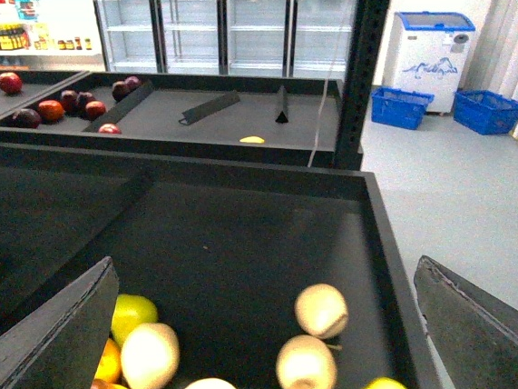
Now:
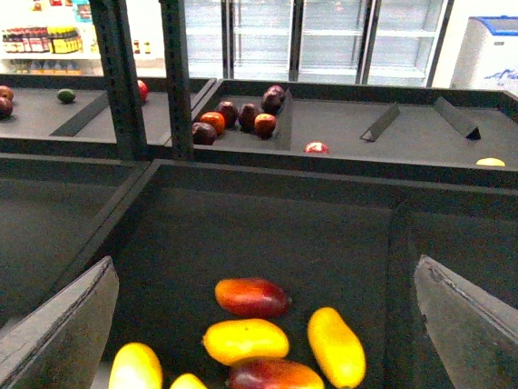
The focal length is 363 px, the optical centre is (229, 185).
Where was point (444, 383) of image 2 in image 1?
on the gripper
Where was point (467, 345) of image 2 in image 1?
on the gripper
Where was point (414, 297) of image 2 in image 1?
on the gripper
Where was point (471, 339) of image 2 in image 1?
on the gripper
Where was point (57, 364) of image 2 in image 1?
on the gripper
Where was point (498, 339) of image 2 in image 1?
on the gripper
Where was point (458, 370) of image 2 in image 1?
on the gripper
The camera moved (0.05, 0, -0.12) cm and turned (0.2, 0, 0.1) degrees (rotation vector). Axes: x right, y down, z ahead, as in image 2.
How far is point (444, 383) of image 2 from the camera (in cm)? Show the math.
Same point in image 1: it moves with the camera, so can't triangulate
Estimated depth ≈ 8.6 cm
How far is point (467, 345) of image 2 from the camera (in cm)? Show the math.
Same point in image 1: it moves with the camera, so can't triangulate
Estimated depth ≈ 7.8 cm
